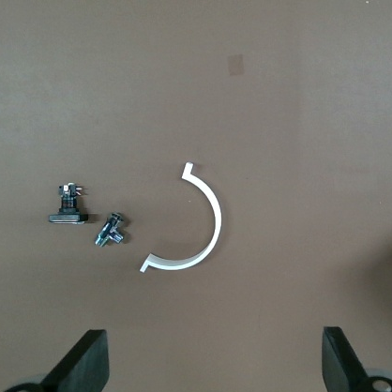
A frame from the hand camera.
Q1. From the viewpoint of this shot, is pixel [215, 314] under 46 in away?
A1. yes

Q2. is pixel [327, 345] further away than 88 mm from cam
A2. yes

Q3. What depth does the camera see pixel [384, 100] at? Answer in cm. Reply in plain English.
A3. The z-distance from the camera to pixel [384, 100] is 52.7 cm.

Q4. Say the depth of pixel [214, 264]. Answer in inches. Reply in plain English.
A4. Pixel [214, 264] is at a depth of 23.9 in.

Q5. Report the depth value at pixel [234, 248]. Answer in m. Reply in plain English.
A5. The range from the camera to pixel [234, 248] is 0.598 m.

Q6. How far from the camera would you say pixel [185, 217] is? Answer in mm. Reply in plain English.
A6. The depth of pixel [185, 217] is 602 mm.

